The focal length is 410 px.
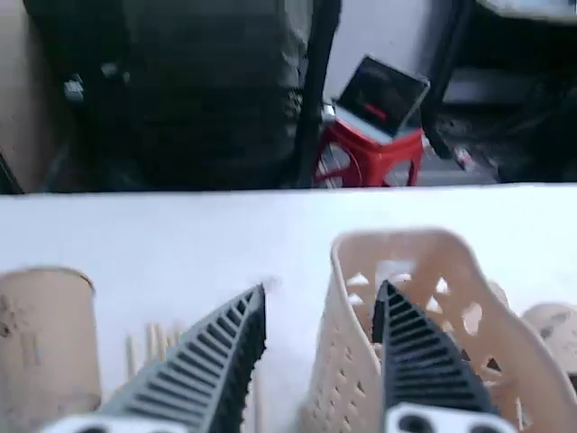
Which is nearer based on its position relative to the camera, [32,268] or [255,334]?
[255,334]

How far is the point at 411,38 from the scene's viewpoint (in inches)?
80.03

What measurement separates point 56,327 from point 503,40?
226.8 cm

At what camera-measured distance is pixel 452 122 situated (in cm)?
232.7

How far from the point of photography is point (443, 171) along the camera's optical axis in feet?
6.365

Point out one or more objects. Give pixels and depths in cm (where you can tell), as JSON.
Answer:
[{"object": "red stool", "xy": [374, 149], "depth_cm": 122.4}, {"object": "basket wall", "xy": [346, 360]}, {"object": "chopsticks", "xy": [149, 347], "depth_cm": 32.1}]

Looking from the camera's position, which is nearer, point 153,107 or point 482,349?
point 482,349

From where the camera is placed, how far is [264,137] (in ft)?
2.588

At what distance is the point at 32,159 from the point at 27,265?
91.0cm

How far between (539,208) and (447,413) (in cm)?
52.1

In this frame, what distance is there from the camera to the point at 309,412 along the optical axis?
11.17 inches

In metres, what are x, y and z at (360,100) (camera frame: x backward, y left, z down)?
(-1.302, -0.226, -0.372)

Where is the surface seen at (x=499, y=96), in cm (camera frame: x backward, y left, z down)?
(-237.9, -121.9, -69.9)

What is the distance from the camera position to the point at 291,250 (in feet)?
1.362

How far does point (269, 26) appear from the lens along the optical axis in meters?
0.643

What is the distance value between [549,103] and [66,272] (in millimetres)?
2416

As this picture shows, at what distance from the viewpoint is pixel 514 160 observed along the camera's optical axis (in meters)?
2.089
